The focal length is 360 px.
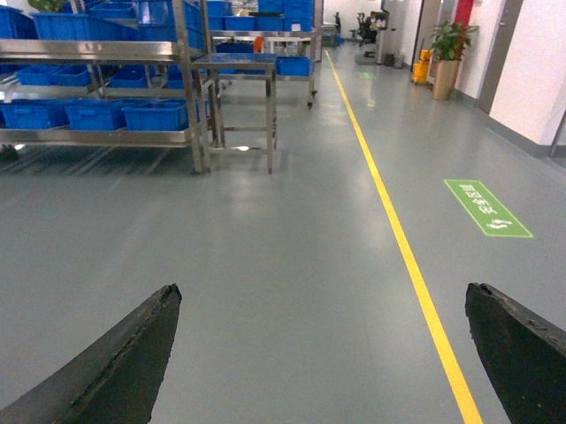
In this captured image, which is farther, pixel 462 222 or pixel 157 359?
pixel 462 222

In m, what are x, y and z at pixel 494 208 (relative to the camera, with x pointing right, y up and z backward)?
(1.308, 0.073, -2.257)

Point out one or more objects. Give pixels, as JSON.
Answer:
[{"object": "potted plant", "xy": [447, 53]}]

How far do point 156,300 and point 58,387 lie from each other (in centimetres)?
2.8

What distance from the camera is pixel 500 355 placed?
0.087 metres

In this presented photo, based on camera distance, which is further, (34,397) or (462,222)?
(462,222)

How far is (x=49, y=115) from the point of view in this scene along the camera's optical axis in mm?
2423

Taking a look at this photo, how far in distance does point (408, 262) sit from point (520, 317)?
176.1 centimetres

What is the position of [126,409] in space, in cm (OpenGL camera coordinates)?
(-3.4, -4.0, -7.4)

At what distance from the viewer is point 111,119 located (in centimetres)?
239.4

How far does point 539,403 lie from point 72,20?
2.715 metres

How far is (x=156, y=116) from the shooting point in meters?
2.333

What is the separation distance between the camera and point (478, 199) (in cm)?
236.9

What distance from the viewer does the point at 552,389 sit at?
73 millimetres

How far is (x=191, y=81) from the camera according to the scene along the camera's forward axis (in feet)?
7.628

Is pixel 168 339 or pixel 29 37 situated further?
pixel 29 37

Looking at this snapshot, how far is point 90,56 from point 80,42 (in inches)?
3.48

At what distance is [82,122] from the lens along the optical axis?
2.407 meters
